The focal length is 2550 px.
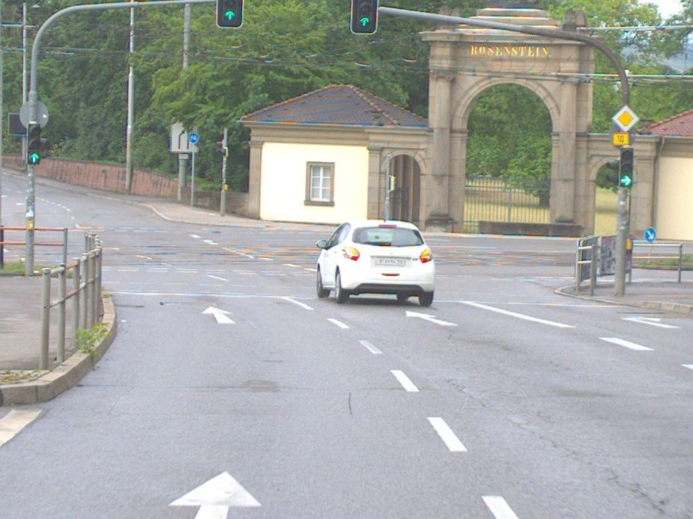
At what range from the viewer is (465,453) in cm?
1753

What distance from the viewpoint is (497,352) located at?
30.3m

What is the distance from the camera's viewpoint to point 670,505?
1429cm

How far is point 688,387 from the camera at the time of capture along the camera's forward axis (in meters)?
24.7

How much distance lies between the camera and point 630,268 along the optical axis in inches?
2327

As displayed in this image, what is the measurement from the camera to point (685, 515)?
46.1 ft

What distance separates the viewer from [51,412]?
2054 centimetres
